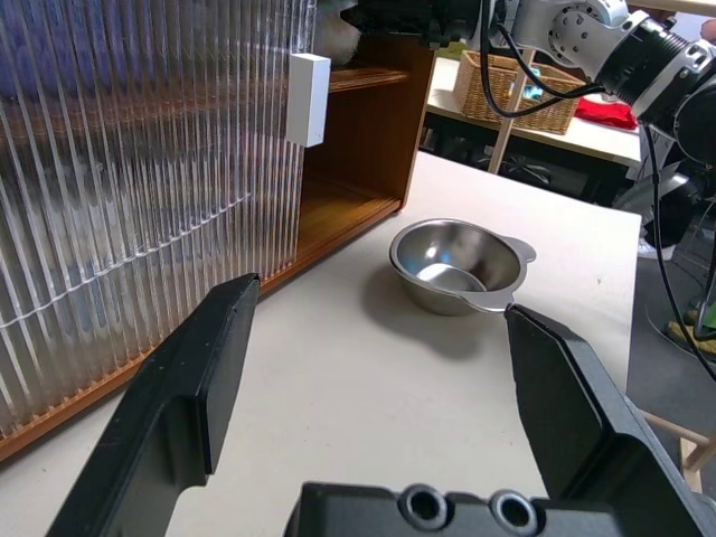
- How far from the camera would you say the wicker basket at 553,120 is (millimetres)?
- 1071 millimetres.
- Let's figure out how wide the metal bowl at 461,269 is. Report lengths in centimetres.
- 10.9 centimetres.
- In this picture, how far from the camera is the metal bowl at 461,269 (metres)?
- 0.441 metres.
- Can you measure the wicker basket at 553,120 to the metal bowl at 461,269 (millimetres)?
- 820 millimetres.
